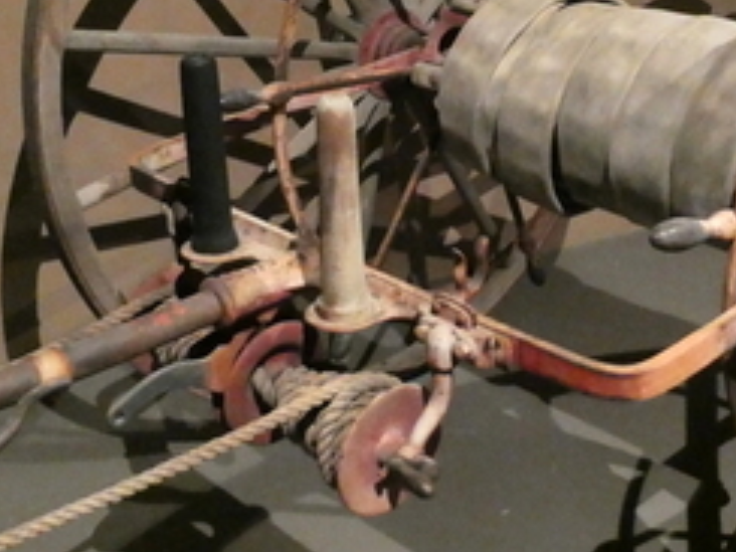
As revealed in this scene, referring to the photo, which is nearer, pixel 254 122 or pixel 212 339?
pixel 212 339

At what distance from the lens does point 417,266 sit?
2.35 m

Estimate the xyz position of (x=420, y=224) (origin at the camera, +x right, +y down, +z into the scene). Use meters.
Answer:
(0.10, -0.10, 2.33)

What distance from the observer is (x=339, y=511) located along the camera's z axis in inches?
71.6

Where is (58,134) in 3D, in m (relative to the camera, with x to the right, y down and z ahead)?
(-0.39, -0.18, 1.61)

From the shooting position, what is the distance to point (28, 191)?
80.3 inches

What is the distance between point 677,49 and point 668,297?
3.57ft

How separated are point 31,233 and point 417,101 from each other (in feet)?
2.35

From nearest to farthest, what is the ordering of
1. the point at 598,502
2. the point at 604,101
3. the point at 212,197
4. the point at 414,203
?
the point at 212,197
the point at 604,101
the point at 598,502
the point at 414,203

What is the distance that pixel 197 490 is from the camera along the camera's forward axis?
1854mm

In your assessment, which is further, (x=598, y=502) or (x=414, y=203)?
(x=414, y=203)

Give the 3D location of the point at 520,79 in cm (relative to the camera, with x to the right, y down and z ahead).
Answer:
(19, -24, 151)

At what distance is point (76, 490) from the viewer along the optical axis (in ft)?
6.16

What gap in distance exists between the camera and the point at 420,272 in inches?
92.9

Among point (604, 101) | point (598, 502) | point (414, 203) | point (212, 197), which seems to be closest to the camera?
point (212, 197)

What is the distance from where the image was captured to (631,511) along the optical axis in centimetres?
178

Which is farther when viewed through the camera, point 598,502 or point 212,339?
point 598,502

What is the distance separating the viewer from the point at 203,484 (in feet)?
6.11

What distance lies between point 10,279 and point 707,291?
50.5 inches

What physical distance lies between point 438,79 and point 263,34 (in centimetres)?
58

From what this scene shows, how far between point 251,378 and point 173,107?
0.96 meters

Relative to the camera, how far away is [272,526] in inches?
69.9

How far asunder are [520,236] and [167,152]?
589 millimetres
